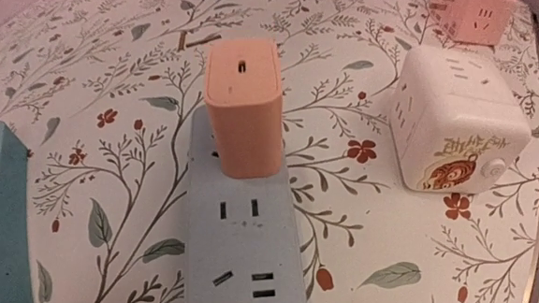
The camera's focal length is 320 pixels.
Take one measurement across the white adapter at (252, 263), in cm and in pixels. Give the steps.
True size ~ 4.1 cm
Edge pixels: (188, 263), (300, 263)
Size in the image = 300 - 188 = 112 px
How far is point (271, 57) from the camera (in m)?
0.11
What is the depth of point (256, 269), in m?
0.11
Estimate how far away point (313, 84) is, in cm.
20.4
